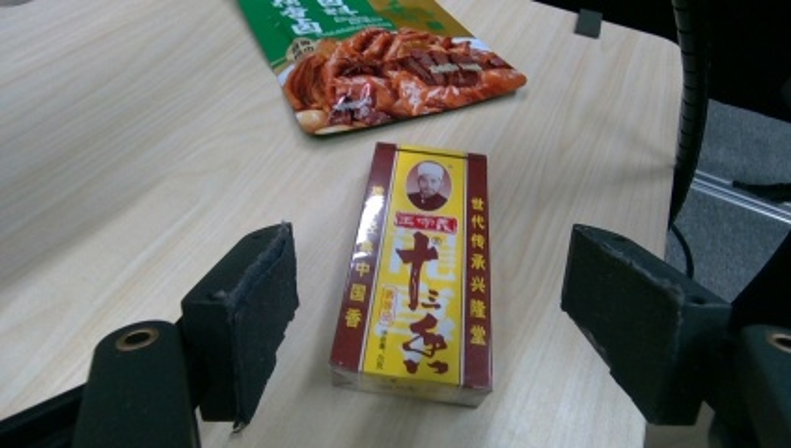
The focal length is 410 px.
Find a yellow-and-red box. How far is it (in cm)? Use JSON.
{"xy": [413, 331], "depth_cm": 15.1}
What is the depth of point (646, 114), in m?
0.282
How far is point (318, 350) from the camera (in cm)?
16.9
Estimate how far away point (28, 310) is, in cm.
17.0
